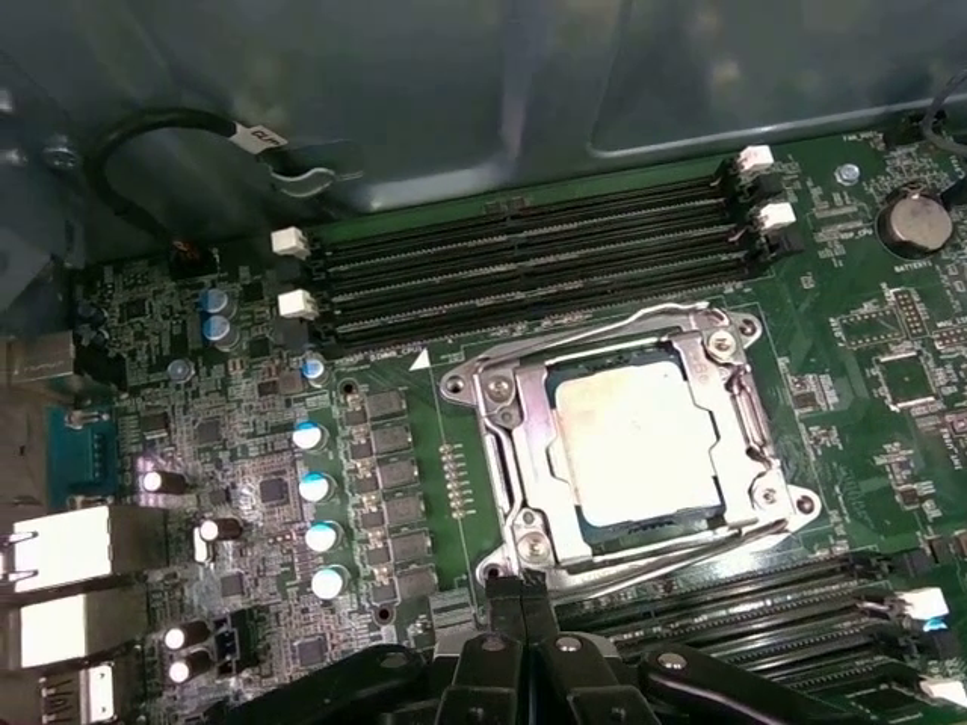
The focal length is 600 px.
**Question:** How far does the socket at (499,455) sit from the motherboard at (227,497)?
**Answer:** approx 80 millimetres

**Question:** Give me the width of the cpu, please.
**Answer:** Just about 44 millimetres.

